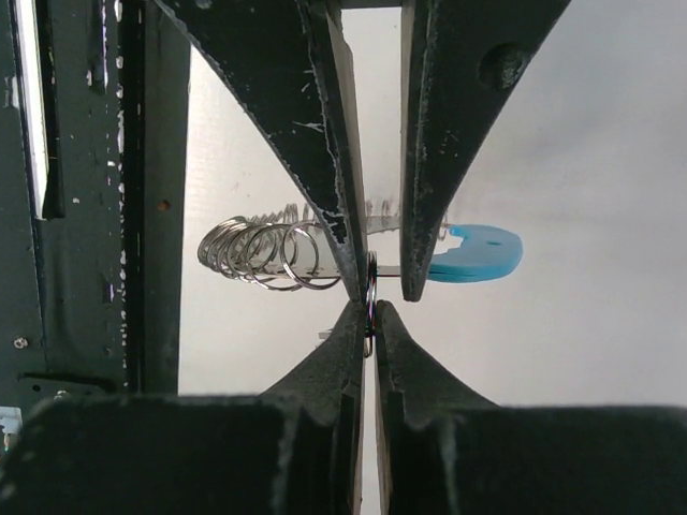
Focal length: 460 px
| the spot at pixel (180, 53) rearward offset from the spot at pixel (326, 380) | 8 in. |
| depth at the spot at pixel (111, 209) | 13 in. |
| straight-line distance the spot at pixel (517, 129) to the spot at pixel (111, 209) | 11 in. |
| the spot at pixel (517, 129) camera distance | 12 in. |
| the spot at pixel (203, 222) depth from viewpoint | 13 in. |
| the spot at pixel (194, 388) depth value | 16 in. |
